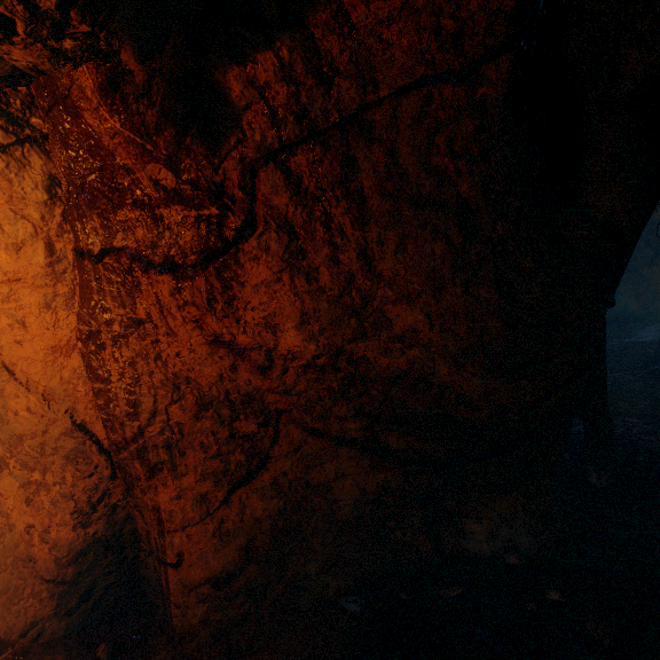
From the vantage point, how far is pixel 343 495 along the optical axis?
3.24 meters

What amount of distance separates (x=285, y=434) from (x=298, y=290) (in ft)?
4.16

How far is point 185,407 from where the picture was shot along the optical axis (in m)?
2.92

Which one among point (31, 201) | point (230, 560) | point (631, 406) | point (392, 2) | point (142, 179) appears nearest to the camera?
point (392, 2)

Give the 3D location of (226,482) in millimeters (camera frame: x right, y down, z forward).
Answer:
(-884, 1303, 3048)

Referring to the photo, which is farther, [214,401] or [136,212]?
[214,401]

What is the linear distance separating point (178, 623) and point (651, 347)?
9.49 metres

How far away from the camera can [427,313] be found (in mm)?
2620

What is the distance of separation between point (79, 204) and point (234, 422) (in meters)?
2.00

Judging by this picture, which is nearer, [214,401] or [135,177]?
[135,177]

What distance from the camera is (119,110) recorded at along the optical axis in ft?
6.85

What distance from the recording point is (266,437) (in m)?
3.05

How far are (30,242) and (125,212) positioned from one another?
0.87 meters

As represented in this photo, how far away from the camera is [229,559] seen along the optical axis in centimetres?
295

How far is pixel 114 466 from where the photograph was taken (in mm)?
3129

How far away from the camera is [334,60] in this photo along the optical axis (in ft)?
7.25

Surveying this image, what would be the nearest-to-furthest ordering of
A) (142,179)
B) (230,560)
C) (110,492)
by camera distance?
(142,179) → (230,560) → (110,492)

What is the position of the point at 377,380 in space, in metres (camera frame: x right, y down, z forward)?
(0.36, 0.40, 2.83)

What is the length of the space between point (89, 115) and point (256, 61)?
1.03 metres

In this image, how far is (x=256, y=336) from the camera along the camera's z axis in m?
2.79

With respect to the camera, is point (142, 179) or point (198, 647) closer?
point (142, 179)

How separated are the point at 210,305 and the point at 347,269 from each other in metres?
1.05

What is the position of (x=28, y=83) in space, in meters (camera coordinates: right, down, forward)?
(-1.91, -1.56, 2.32)
